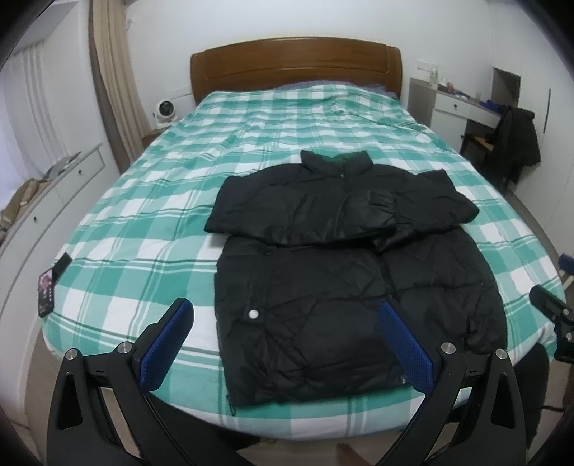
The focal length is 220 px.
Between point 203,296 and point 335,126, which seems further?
point 335,126

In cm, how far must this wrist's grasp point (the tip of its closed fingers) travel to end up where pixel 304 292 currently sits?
15.9

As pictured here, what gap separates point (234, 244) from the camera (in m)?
0.379

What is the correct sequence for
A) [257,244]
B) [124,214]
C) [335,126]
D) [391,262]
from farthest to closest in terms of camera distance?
1. [335,126]
2. [124,214]
3. [257,244]
4. [391,262]

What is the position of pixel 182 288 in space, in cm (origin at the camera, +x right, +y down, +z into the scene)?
(-17.6, 9.0, 34.4)

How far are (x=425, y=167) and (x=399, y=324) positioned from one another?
2.581ft

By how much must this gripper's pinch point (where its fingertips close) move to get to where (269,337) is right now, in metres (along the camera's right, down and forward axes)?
(-0.019, 0.090, 0.123)

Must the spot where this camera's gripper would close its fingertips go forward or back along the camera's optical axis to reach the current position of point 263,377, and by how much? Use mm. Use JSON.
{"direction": "forward", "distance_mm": 90}

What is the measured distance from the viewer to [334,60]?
136.6cm

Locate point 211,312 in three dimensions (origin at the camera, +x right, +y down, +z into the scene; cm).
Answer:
(-11.3, 11.7, 31.4)

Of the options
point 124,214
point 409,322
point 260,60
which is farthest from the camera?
point 260,60

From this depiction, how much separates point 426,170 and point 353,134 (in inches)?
15.81

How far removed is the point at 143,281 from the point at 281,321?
11.13 inches

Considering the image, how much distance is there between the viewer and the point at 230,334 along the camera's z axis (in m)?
0.259

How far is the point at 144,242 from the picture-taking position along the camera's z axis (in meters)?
0.429

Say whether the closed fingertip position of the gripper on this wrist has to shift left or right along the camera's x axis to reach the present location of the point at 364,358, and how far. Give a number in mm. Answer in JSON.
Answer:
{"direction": "right", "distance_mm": 91}

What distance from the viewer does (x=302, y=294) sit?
0.926ft

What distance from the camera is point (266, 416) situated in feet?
0.694

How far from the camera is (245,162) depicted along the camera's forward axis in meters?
0.689

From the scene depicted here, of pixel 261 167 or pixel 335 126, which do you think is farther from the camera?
pixel 335 126

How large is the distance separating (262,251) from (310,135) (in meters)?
0.727

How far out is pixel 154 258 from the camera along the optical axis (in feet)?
1.292

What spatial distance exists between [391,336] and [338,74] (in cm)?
199.1

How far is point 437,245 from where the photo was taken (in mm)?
315

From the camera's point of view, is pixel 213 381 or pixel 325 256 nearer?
pixel 213 381

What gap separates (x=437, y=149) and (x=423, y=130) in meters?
0.233

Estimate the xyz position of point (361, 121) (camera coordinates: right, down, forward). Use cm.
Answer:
(44.3, -66.5, 109.9)
